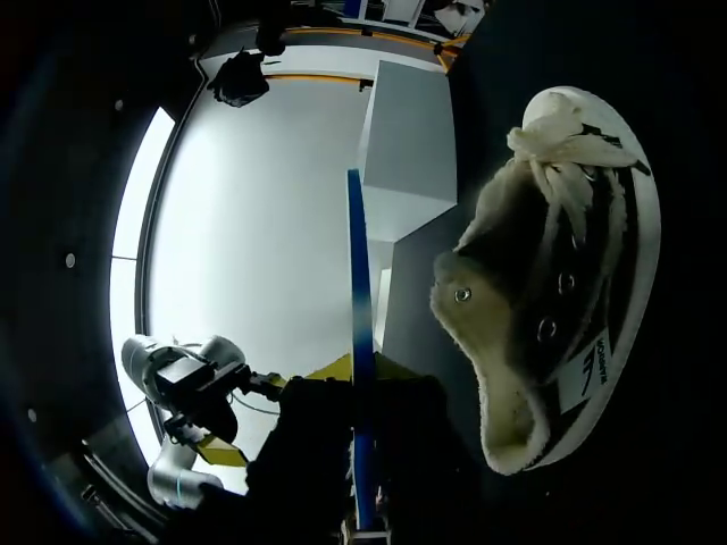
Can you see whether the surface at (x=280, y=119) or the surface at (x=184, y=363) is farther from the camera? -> surface at (x=280, y=119)
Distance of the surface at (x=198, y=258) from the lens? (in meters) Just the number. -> 1.44
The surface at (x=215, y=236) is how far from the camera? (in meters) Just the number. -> 1.46
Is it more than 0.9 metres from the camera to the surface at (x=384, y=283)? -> yes
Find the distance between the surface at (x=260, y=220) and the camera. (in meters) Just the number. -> 1.51
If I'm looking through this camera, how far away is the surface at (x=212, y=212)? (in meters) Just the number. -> 1.46
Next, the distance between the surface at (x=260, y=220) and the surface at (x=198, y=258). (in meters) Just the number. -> 0.57
